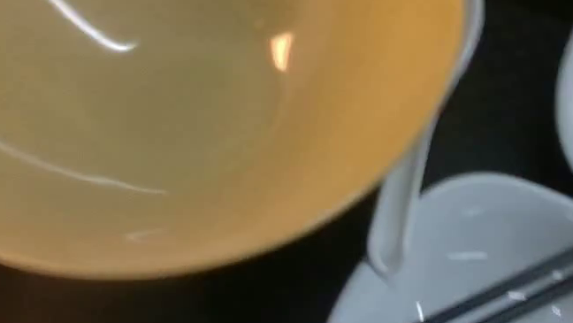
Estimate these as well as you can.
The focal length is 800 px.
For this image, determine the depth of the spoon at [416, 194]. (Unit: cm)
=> About 30.6 cm from the camera.
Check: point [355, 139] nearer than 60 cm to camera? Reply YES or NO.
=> YES
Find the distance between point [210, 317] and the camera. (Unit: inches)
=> It's roughly 12.1 in from the lens.
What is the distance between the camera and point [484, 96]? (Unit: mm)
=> Close to 350 mm.
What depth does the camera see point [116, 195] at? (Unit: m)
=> That's 0.322 m.
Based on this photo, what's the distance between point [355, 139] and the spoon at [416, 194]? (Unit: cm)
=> It's about 4.1 cm.
